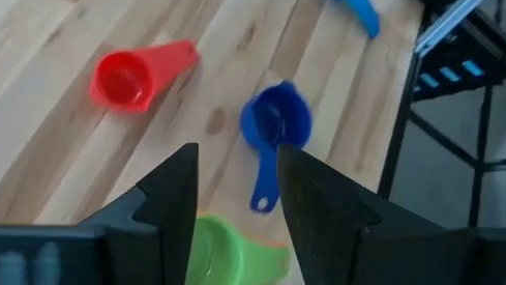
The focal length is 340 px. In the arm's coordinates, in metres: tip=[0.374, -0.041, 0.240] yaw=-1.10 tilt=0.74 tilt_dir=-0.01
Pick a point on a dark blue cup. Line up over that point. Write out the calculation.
Dark blue cup: at (275, 118)
Where the gripper would land: (123, 188)
Offset right in the picture ≈ 0.171 m
Offset up in the picture ≈ 0.084 m
Picture right, in the arm's axes = (cos(yaw), sin(yaw)) = (cos(-1.10), sin(-1.10)) = (0.454, -0.891)
Picture up, in the arm's axes = (-sin(yaw), cos(yaw)) = (0.891, 0.454)
Move = offset right * picture right + offset up * picture up = 0.171 * (0.454, -0.891) + 0.084 * (0.891, 0.454) = (0.152, -0.114) m
New position = tip + move = (0.374, -0.041) + (0.152, -0.114) = (0.526, -0.155) m
Distance to move = sqrt(0.152^2 + (-0.114)^2) = 0.190 m
Already lined up (within 0.02 m)? 0.190 >= 0.02, so no
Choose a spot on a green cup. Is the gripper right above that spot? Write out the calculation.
Green cup: at (232, 260)
Where the gripper would land: (123, 188)
Offset right in the picture ≈ 0.099 m
Offset up in the picture ≈ -0.066 m
Picture right, in the arm's axes = (cos(yaw), sin(yaw)) = (cos(-1.10), sin(-1.10)) = (0.454, -0.891)
Picture up, in the arm's axes = (-sin(yaw), cos(yaw)) = (0.891, 0.454)
Move = offset right * picture right + offset up * picture up = 0.099 * (0.454, -0.891) + (-0.066) * (0.891, 0.454) = (-0.014, -0.118) m
New position = tip + move = (0.374, -0.041) + (-0.014, -0.118) = (0.360, -0.159) m
Distance to move = sqrt((-0.014)^2 + (-0.118)^2) = 0.119 m
Lined up (within 0.02 m)? 0.119 >= 0.02, so no
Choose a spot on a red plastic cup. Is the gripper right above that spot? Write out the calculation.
Red plastic cup: at (135, 73)
Where the gripper would land: (123, 188)
Offset right in the picture ≈ -0.001 m
Offset up in the picture ≈ 0.116 m
Picture right, in the arm's axes = (cos(yaw), sin(yaw)) = (cos(-1.10), sin(-1.10)) = (0.454, -0.891)
Picture up, in the arm's axes = (-sin(yaw), cos(yaw)) = (0.891, 0.454)
Move = offset right * picture right + offset up * picture up = -0.001 * (0.454, -0.891) + 0.116 * (0.891, 0.454) = (0.103, 0.054) m
New position = tip + move = (0.374, -0.041) + (0.103, 0.054) = (0.477, 0.013) m
Distance to move = sqrt(0.103^2 + 0.054^2) = 0.116 m
Lined up (within 0.02 m)? 0.116 >= 0.02, so no
